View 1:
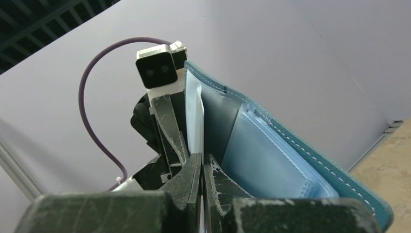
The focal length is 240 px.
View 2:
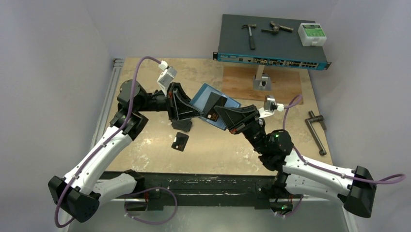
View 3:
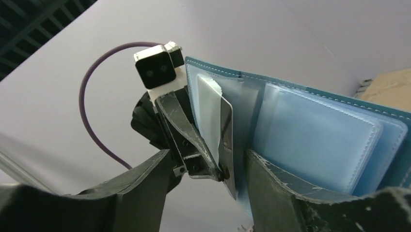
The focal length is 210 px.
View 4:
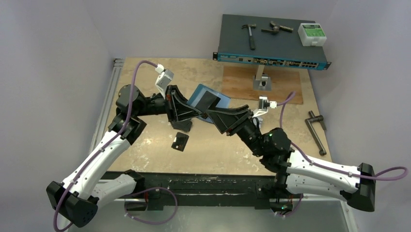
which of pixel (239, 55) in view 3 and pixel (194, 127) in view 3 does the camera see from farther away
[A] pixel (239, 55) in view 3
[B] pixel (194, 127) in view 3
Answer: A
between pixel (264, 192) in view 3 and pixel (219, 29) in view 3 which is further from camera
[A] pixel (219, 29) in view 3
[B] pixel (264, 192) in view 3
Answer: A
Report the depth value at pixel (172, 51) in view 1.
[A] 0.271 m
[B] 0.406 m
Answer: A
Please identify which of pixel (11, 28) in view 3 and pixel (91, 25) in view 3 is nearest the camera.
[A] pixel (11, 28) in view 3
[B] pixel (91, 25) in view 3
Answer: B
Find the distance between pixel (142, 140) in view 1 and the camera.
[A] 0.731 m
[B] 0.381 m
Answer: A
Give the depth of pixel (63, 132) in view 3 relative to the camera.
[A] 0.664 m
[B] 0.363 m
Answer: A
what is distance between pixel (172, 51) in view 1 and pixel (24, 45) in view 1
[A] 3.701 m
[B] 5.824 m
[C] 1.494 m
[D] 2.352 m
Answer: A
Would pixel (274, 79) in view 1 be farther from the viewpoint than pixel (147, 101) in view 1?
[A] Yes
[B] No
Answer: A
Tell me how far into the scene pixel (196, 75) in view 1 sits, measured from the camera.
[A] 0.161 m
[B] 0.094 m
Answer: A
